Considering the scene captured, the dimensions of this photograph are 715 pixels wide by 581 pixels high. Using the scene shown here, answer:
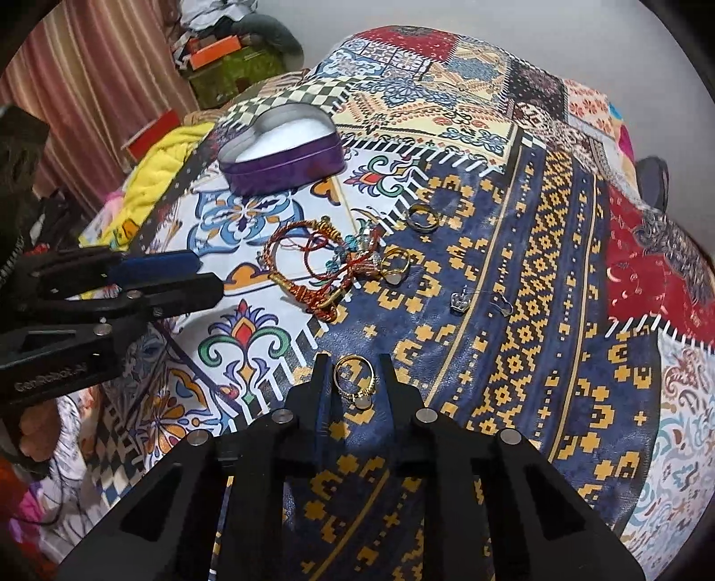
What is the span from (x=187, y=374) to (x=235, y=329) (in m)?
0.036

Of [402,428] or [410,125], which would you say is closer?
[402,428]

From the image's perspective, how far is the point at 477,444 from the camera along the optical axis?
0.067 metres

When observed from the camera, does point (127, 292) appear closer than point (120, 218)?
Yes

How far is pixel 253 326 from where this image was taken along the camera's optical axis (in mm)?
139

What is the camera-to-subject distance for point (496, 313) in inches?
5.12

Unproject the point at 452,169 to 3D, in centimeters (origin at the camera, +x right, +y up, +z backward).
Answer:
(7.3, 8.8, -17.0)

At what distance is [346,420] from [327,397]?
24mm

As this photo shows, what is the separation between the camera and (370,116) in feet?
0.689

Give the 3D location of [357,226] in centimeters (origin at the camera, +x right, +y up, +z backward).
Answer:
(0.6, 4.3, -16.8)

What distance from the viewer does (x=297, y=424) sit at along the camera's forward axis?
0.075 meters

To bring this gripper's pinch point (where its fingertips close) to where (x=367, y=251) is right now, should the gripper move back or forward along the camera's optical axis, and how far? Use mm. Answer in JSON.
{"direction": "forward", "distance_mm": 27}

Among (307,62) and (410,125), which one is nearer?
(410,125)

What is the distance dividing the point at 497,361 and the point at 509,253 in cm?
7.4

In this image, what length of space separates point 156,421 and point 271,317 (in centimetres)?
8.7

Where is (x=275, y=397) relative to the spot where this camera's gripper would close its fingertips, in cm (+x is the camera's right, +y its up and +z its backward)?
(-3.5, -1.0, 1.2)

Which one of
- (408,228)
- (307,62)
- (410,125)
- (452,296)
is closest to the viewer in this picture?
(452,296)

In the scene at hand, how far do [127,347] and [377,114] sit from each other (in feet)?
0.818

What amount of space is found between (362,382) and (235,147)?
21.1cm

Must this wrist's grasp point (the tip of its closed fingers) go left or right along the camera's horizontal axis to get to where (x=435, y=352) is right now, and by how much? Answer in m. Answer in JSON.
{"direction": "right", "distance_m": 0.039}

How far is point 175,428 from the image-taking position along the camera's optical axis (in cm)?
10.2

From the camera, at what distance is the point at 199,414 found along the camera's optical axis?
10.7 centimetres

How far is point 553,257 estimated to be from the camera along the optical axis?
0.469ft

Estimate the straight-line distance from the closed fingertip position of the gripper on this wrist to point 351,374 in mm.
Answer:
9

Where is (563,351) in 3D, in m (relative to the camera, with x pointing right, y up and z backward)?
(0.115, -0.030, -0.113)

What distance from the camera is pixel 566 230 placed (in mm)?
143

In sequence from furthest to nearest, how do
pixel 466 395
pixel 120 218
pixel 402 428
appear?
pixel 120 218, pixel 466 395, pixel 402 428
